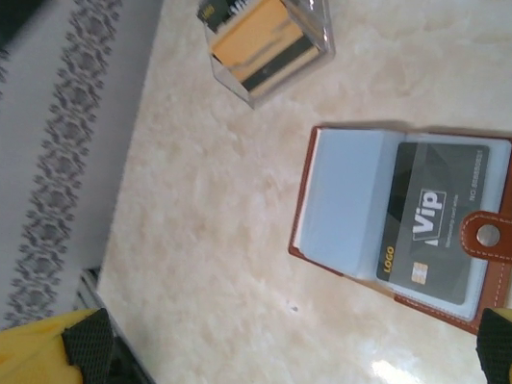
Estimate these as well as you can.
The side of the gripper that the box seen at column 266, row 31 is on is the left.
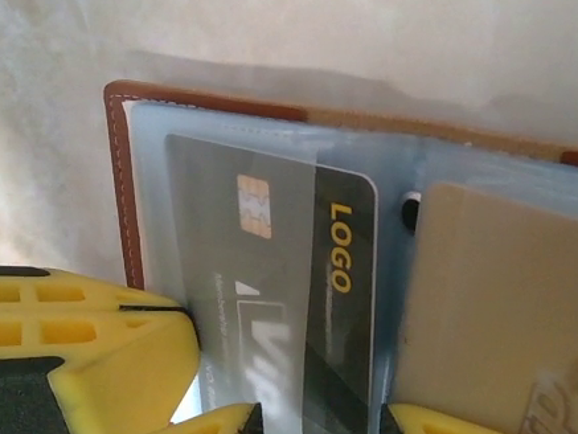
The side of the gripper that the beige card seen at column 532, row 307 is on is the right.
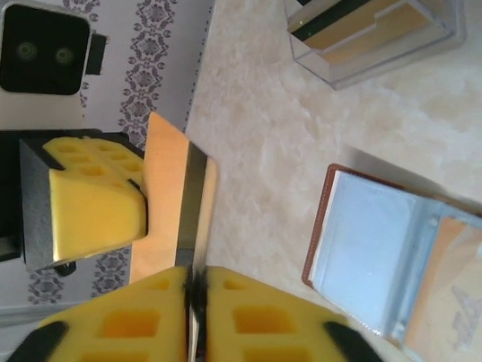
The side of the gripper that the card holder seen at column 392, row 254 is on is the right.
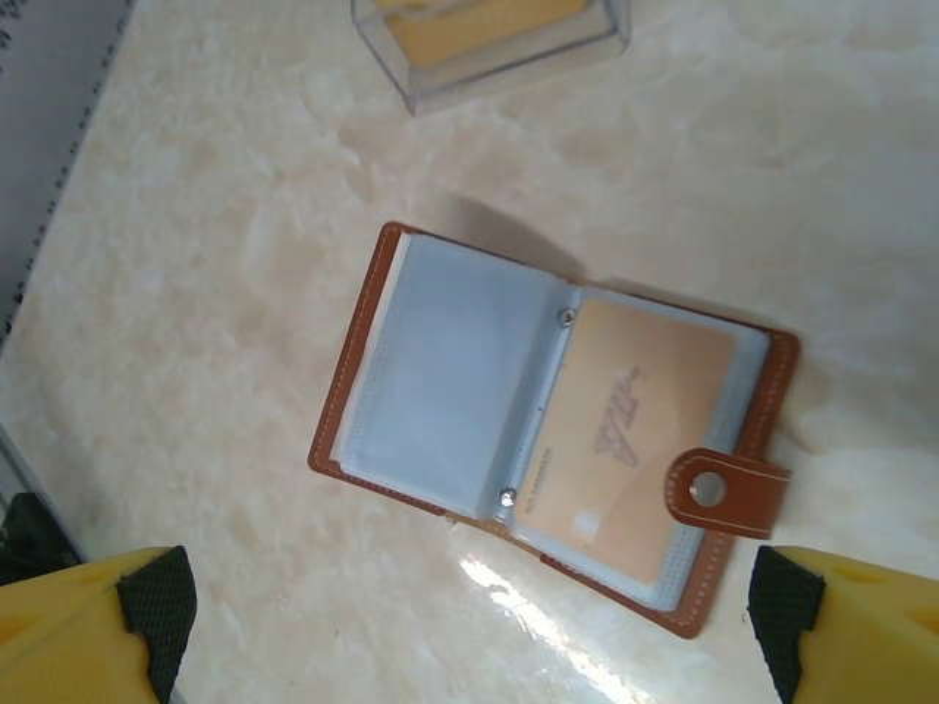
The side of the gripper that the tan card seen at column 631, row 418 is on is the right.
